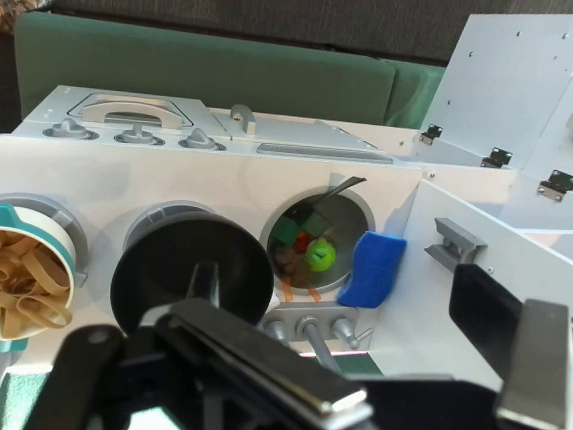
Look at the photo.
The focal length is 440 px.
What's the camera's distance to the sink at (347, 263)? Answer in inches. ~23.9 inches
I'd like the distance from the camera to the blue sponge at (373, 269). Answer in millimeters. ~604 millimeters
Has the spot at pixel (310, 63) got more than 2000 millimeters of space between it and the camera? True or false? false
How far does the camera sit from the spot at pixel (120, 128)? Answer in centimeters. ~51.1 centimeters
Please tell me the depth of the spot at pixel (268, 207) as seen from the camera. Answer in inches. ~21.0 inches
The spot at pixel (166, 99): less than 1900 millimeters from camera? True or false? true
